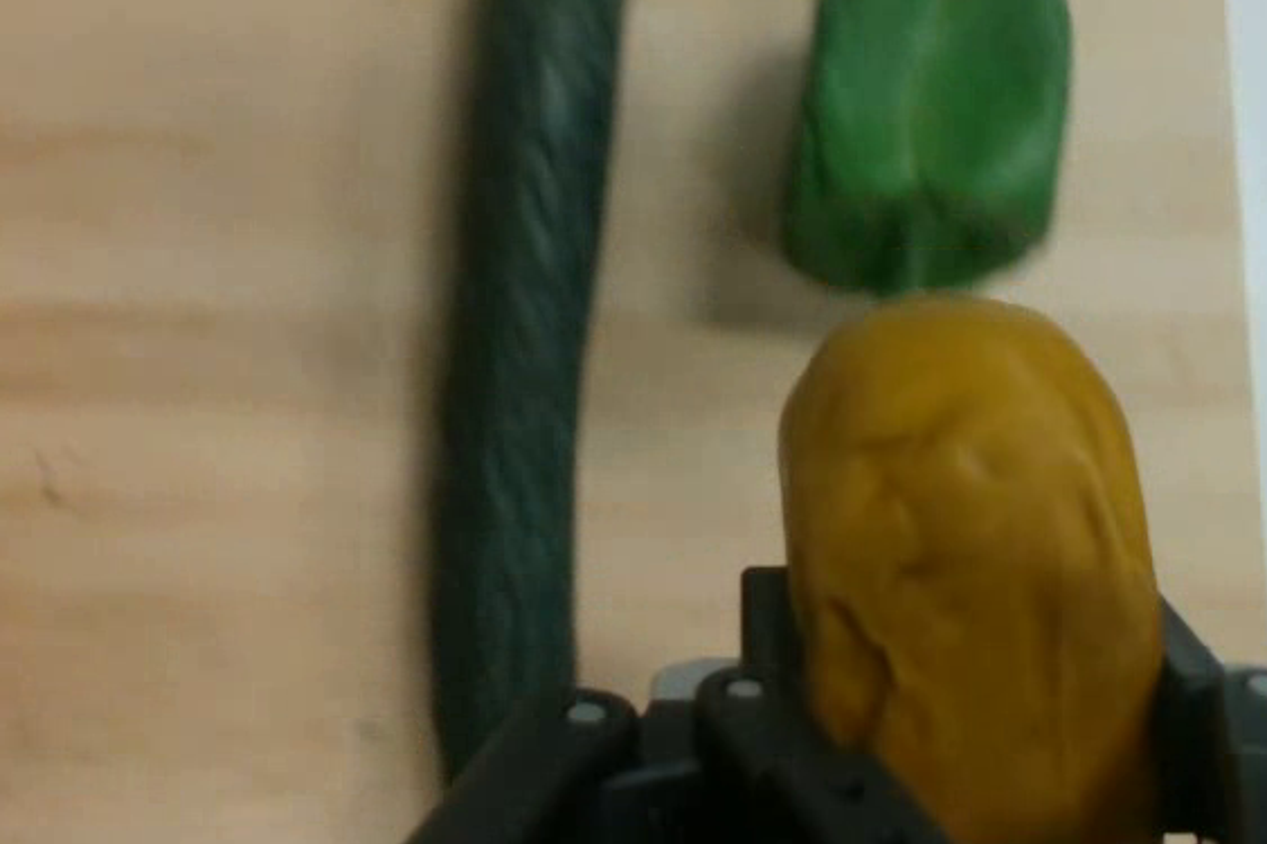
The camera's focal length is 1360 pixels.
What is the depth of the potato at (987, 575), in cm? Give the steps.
Real span ≈ 3.7 cm
Edges: (793, 595), (1151, 559)
Apparent span = √((1151 - 793)² + (595 - 559)²) = 360 px
Depth = focal length × real span / apparent span = 1360 × 3.7 / 360 = 14.0 cm
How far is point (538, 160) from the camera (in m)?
0.326
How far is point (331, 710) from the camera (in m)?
0.339
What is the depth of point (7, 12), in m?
0.353
